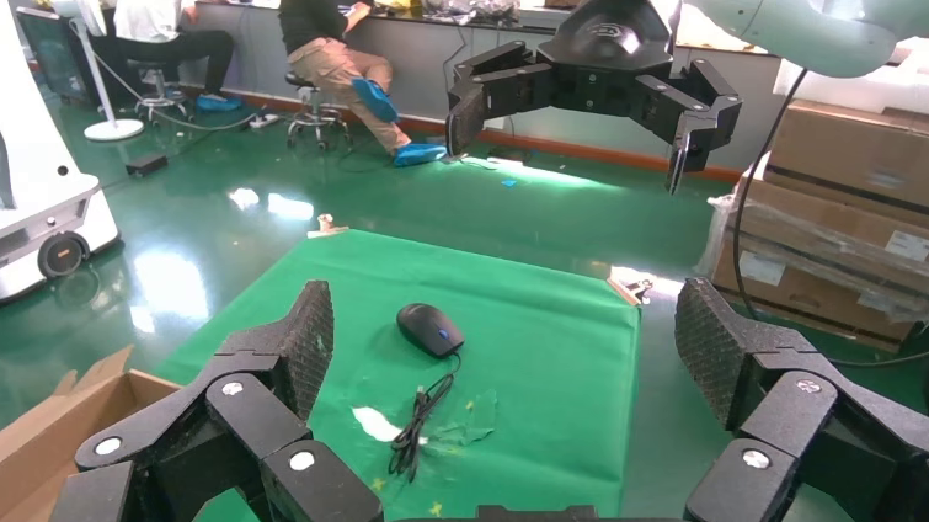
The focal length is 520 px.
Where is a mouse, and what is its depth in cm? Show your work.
Location: (430, 329)
Edges: (406, 306), (452, 352)
Size in pixels = sqrt((452 - 406)^2 + (352 - 306)^2) = 65 px
Actual size ≈ 8.5 cm
Depth = focal length * actual size / size in pixels = 520 * 8.5 / 65 = 68.0 cm
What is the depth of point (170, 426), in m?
0.097
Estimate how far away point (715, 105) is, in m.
0.263
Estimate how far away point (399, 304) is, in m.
0.703
